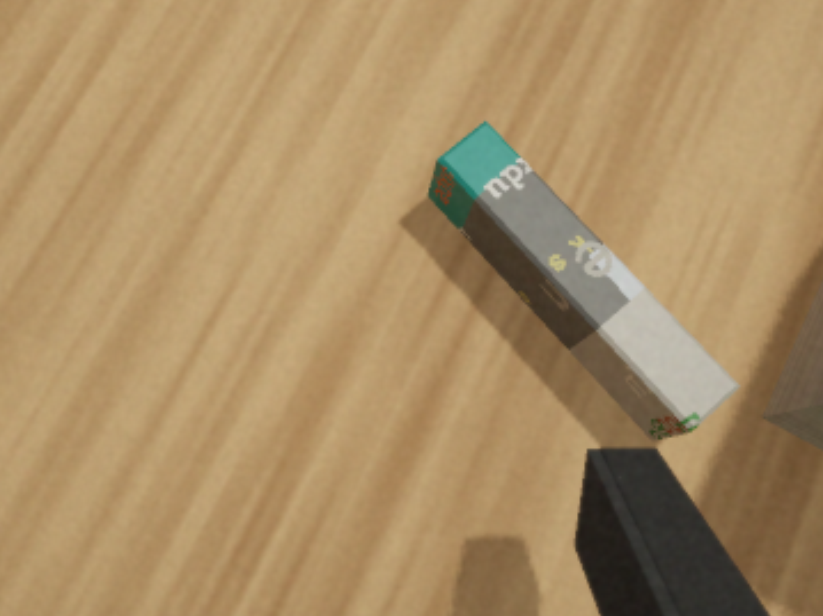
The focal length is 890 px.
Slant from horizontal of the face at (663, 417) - 89 degrees
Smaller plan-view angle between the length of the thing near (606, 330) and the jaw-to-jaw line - 50 degrees
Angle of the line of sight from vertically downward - 13 degrees
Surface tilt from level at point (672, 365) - 0 degrees
